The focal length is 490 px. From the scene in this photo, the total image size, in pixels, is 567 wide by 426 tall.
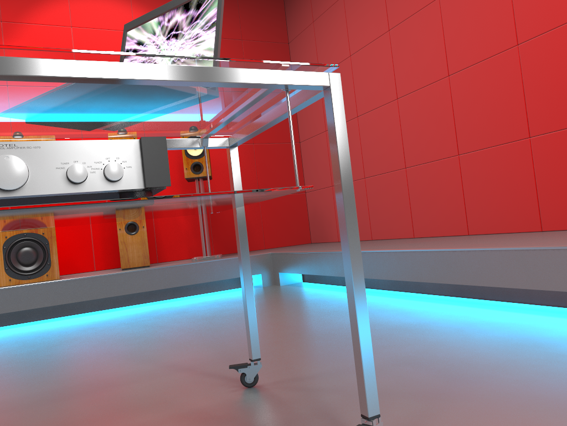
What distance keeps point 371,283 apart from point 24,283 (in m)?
2.22

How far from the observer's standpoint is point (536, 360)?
1276mm

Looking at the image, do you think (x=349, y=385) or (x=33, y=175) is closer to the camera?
(x=33, y=175)

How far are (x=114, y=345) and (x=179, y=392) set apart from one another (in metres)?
0.88

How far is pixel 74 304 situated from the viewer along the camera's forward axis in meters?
3.32

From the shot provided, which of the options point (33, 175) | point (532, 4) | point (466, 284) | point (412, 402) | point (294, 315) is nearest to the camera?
point (33, 175)

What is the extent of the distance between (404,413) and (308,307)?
1.53 metres

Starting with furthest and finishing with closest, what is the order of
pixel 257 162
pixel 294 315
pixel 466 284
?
pixel 257 162 → pixel 294 315 → pixel 466 284

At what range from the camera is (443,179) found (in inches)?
125

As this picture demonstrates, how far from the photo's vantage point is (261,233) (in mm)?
4600

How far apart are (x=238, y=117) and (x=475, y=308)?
4.61 ft

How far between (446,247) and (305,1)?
10.4ft

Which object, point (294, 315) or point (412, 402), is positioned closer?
point (412, 402)

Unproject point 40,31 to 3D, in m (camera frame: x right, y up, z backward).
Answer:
(-1.94, 1.44, -3.91)

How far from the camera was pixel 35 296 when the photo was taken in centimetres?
305

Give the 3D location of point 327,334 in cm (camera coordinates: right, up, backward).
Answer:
(17, -46, -186)

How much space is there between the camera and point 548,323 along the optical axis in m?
1.65

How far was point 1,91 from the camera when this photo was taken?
0.80 m

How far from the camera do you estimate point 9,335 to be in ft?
8.89

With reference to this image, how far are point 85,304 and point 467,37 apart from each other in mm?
2987

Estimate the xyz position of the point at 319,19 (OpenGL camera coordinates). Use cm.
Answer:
(32, 171, -435)

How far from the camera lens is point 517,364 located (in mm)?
1267

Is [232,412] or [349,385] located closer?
[232,412]
